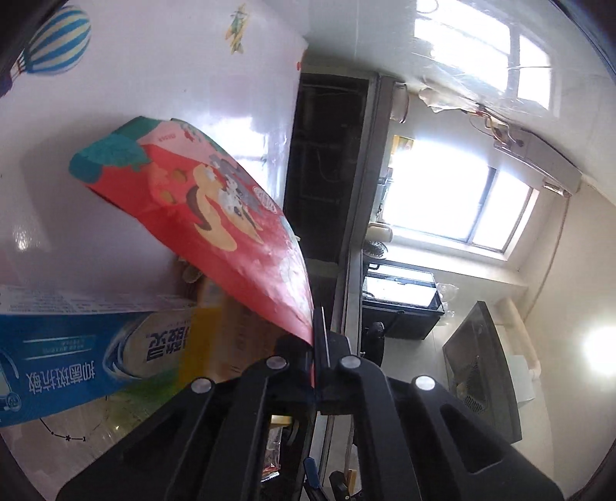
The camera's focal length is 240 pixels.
nearer the camera, the surface at (x=420, y=195) or the surface at (x=205, y=88) ... the surface at (x=205, y=88)
z offset the surface at (x=187, y=289) from the surface at (x=263, y=298) ... 136 mm
further back: the surface at (x=148, y=342) or the surface at (x=469, y=327) ... the surface at (x=469, y=327)
distance the surface at (x=135, y=344) to the surface at (x=205, y=88) ... 214 mm
